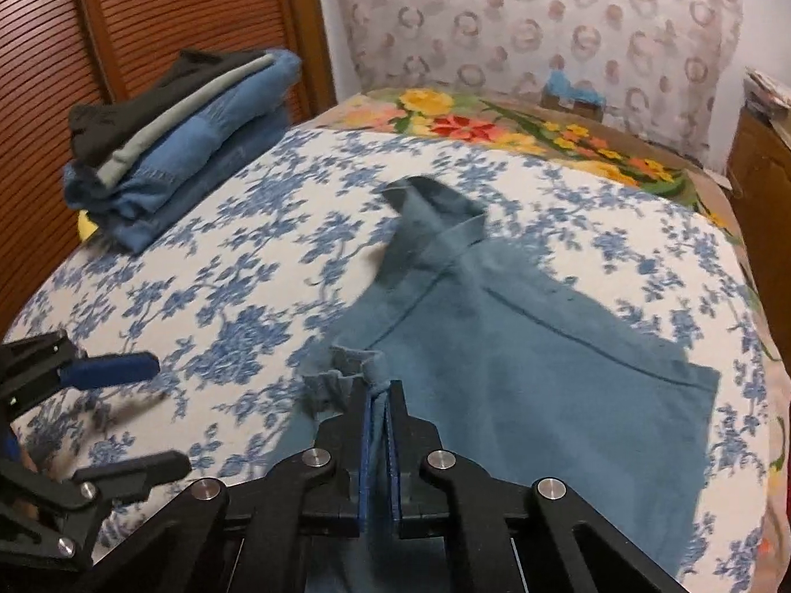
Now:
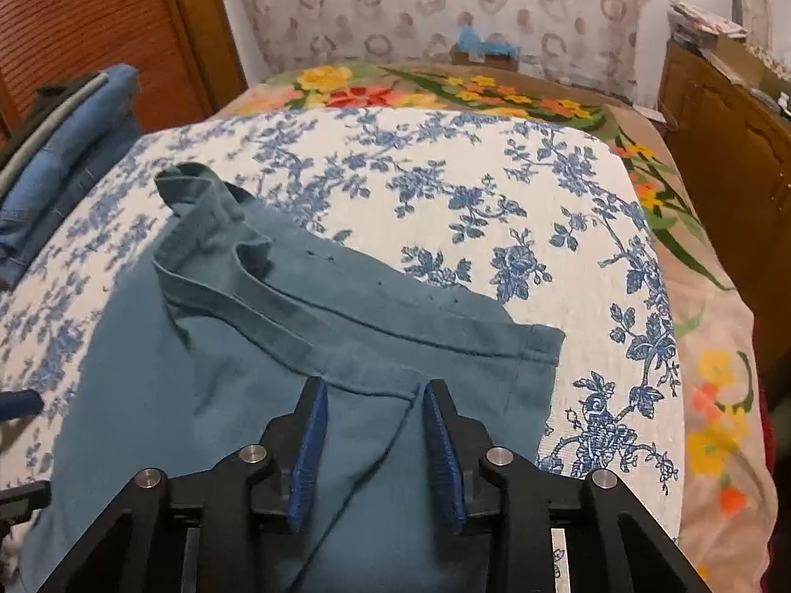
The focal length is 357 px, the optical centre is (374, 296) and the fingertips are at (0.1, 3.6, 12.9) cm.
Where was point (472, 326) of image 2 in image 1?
[674, 364]
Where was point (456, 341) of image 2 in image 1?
[666, 373]
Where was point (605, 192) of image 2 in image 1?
[726, 274]
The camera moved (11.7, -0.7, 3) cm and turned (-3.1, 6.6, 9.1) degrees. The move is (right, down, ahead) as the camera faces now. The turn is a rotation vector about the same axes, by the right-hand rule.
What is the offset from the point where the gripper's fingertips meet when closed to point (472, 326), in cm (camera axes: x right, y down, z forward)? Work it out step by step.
Same point in image 1: (674, 364)
Lens distortion: too large to triangulate
Depth by eye: about 13.6 cm
Right of the camera = (x - centre x) * depth / focal length = (472 - 374) * 13.6 / 357 = 3.7 cm
Down from the camera = (y - centre y) * depth / focal length = (326 - 296) * 13.6 / 357 = 1.1 cm
From the fingertips = (right, down, depth) - fingertips = (3.7, 1.1, 13.6) - (0.1, 3.6, 12.9) = (3.6, -2.5, 0.7) cm
If I closed now, would that point be between the fingertips? no
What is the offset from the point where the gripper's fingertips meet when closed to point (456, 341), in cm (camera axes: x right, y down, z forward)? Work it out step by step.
Same point in image 1: (666, 373)
Lens distortion: too large to triangulate
Depth by eye: about 13.5 cm
Right of the camera = (x - centre x) * depth / focal length = (456 - 374) * 13.5 / 357 = 3.1 cm
Down from the camera = (y - centre y) * depth / focal length = (341 - 296) * 13.5 / 357 = 1.7 cm
From the fingertips = (right, down, depth) - fingertips = (3.1, 1.7, 13.5) - (0.1, 3.6, 12.9) = (3.0, -1.9, 0.6) cm
If I closed now, would that point be between the fingertips? maybe
